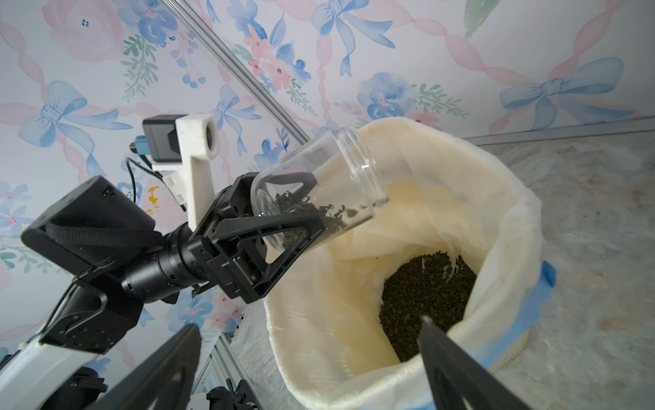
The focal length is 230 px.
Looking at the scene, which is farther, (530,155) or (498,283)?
(530,155)

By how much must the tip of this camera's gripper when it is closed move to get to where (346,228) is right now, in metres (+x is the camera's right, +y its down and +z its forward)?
(0.027, -0.033, 0.093)

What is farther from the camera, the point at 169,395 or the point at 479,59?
the point at 479,59

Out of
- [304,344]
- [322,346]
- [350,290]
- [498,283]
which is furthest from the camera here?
[350,290]

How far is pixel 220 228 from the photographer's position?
175 mm

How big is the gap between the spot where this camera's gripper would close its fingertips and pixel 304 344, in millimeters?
169

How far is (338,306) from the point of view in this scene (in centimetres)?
34.1

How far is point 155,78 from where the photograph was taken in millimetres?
626

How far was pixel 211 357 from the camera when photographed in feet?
2.545

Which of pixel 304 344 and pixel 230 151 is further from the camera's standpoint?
pixel 230 151

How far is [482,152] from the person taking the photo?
0.594 feet

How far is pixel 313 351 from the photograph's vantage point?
0.795 feet

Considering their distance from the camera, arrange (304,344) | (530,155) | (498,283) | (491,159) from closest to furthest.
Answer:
(498,283) < (491,159) < (304,344) < (530,155)

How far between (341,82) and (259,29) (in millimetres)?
247

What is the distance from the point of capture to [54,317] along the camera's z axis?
20.5cm

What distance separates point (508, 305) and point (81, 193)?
0.305m

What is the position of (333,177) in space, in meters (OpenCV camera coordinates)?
(0.015, -0.021, 0.180)

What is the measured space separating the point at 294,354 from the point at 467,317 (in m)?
0.154

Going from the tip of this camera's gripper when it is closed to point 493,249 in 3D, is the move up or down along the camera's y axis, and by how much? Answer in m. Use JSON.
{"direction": "up", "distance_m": 0.021}

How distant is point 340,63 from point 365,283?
1.588 ft

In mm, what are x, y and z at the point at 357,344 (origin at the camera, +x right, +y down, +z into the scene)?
(60, 175, 309)

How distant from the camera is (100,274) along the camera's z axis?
19.9 centimetres

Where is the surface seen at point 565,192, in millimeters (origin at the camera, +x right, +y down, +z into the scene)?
(417, -19, 379)

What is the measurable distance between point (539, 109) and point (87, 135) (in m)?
0.973

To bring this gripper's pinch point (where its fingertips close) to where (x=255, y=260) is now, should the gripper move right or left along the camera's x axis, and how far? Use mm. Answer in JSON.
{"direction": "left", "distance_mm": 46}

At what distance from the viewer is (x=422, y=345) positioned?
0.305 feet

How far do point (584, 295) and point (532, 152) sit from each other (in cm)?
25.4
